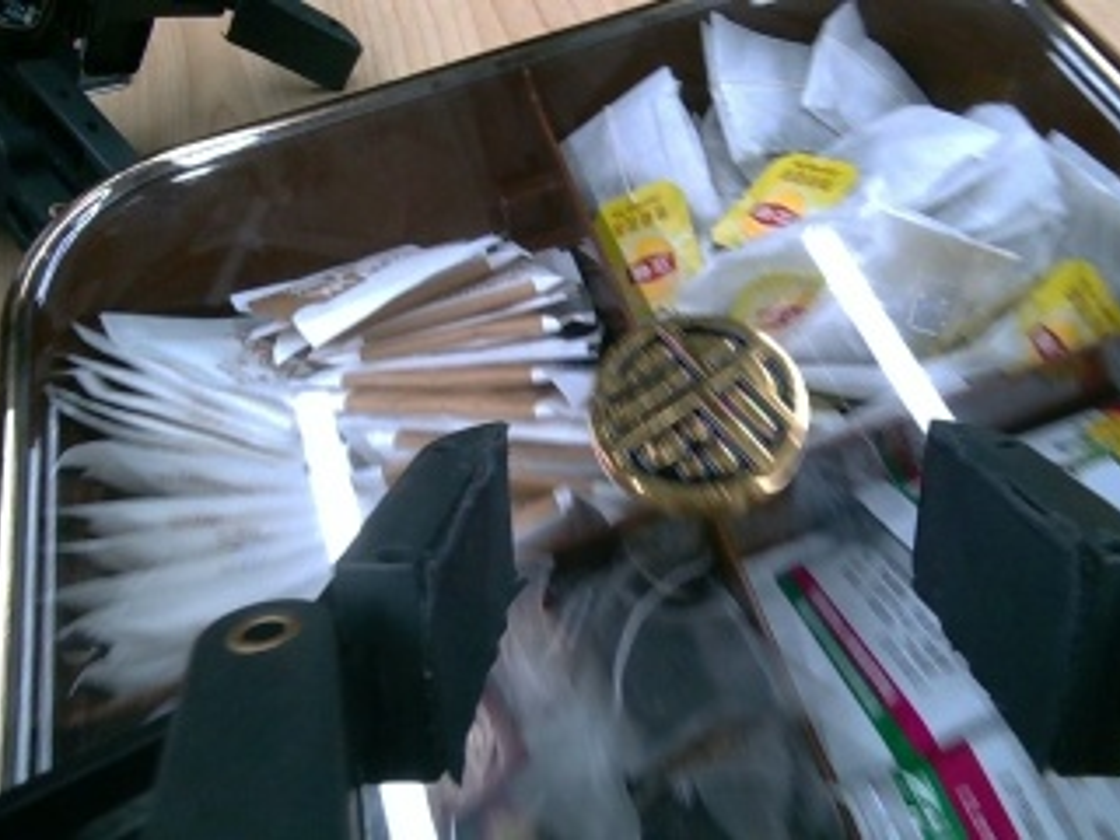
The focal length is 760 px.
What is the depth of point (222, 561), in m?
0.143
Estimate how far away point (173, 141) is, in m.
0.280
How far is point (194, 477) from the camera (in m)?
0.157
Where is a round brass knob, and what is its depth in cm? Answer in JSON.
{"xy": [698, 414], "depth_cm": 11.5}
